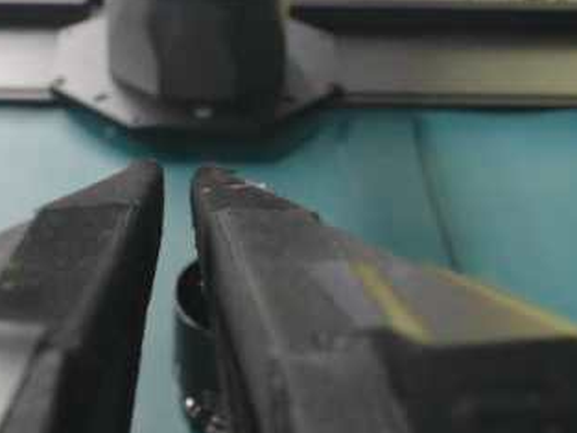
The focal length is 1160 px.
Pixel x=428, y=89 — depth (inches)? about 34.3 in
What depth would a depth sensor at the camera report for pixel x=529, y=43 (inches)? about 37.7 in
whether pixel x=56, y=93 is farther from the viewer than pixel x=478, y=39
Yes or no? no
Depth of pixel x=513, y=144 from the viewer (inches)? about 31.8 in
Using depth, how far is pixel x=376, y=128 from pixel x=478, y=39 (inches)? about 7.5 in
Can you tell if pixel x=485, y=65 is more than 70 in away from the camera? Yes or no? no
Is pixel x=376, y=128 less than 79 in from the camera? Yes or no? yes
